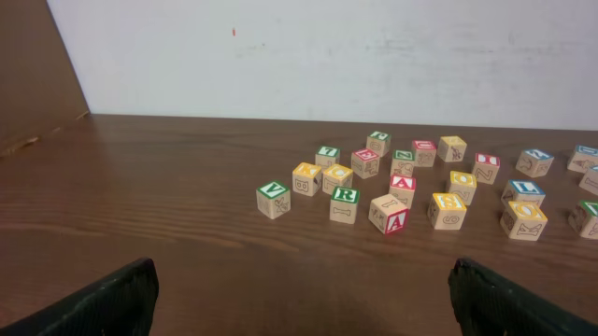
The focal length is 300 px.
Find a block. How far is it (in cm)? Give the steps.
Pixel: (273, 192)
Endpoints: (258, 207), (289, 191)
Span in the image = sqrt((289 - 258)**2 + (207 - 191)**2) = 35 px
Real span ~ 4.3 cm
Distance from the camera = focal length * real span / span in the image = 300 * 4.3 / 35 = 36.9 cm
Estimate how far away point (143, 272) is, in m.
0.087
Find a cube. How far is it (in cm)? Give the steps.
Pixel: (524, 220)
Endpoints: (522, 238), (525, 201)
Span in the image = sqrt((525 - 522)**2 + (238 - 201)**2) = 37 px
Real span ~ 4.1 cm
Distance from the camera = focal length * real span / span in the image = 300 * 4.1 / 37 = 33.2 cm
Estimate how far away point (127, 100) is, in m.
0.663
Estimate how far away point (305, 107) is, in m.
0.620
